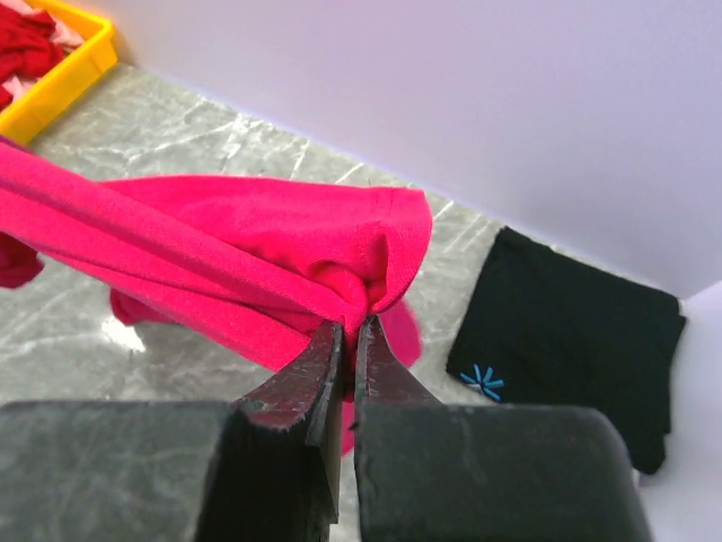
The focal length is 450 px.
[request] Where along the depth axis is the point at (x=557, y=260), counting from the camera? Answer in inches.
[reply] 24.3 in.
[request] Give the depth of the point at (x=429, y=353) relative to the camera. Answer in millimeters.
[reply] 561 mm.
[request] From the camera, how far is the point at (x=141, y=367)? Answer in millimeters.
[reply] 523 mm.
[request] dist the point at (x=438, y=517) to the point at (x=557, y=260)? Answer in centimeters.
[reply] 64.2 cm.
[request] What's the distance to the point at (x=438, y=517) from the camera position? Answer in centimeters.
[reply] 2.9 cm.
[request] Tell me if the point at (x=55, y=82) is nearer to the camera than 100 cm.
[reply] Yes.
